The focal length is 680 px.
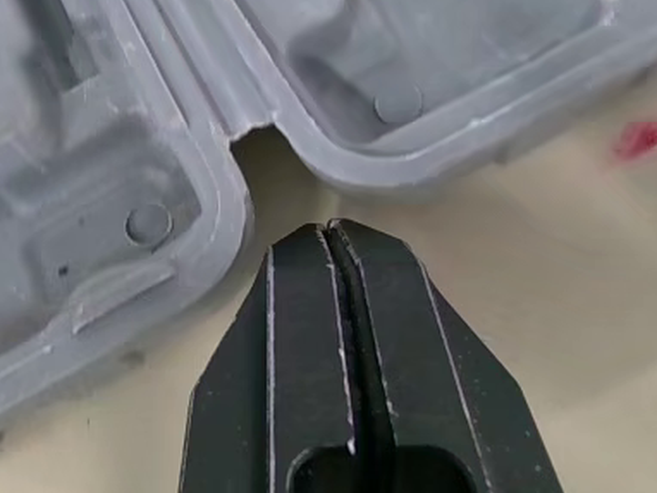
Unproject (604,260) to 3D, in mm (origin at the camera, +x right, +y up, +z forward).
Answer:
(41, -2, 105)

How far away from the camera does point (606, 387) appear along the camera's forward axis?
0.101 meters

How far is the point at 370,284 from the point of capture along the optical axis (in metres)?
0.078

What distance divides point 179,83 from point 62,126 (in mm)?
20

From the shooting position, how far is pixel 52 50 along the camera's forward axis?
0.370ft

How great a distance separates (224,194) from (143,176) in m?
0.018

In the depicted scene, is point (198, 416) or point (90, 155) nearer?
point (198, 416)

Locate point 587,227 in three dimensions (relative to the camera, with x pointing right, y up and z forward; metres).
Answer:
(0.039, 0.003, 0.106)

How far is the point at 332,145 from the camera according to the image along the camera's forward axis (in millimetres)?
91

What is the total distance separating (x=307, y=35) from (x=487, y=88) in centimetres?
2.8

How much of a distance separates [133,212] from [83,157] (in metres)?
0.012

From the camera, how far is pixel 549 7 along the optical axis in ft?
0.362

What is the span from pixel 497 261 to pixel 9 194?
0.078 m

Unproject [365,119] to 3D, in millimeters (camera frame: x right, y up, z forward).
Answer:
(5, 19, 103)

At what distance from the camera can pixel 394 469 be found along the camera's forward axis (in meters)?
0.060

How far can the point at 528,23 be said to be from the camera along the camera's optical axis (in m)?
0.110

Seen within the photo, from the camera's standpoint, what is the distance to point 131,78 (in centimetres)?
10.4

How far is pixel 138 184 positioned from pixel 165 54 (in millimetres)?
21

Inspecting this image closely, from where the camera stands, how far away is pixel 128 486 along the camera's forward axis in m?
0.099

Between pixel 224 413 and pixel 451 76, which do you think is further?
pixel 451 76
